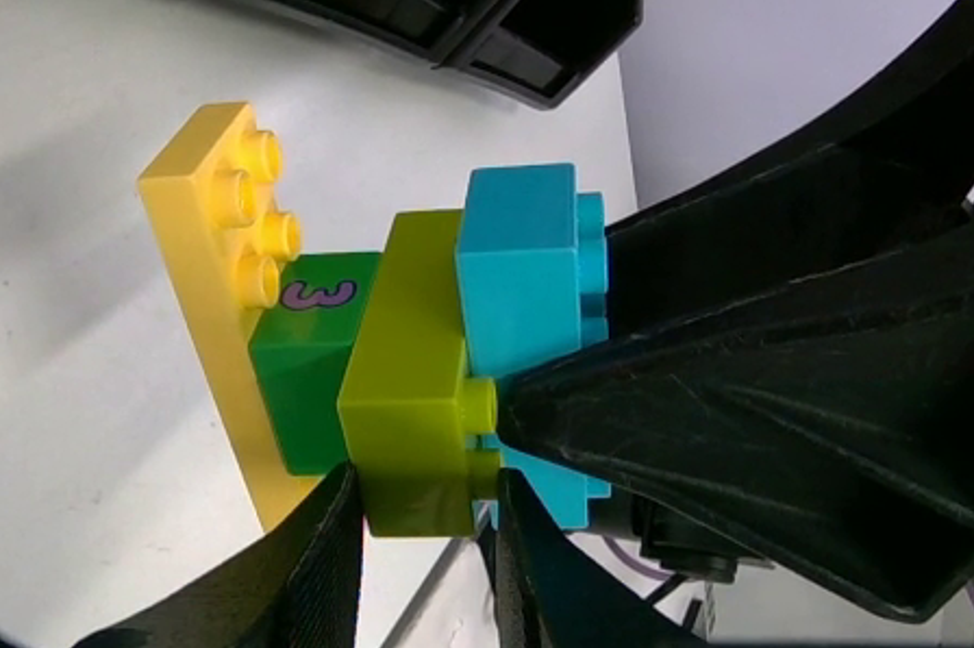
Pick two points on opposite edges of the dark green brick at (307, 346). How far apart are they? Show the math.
Real size ≈ 4.0 cm
Opposite edges: (287, 463), (324, 255)
Size in pixels = √((324 - 287)² + (463 - 255)²) = 211 px
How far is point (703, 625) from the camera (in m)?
0.988
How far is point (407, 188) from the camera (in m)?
0.394
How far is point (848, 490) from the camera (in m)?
0.140
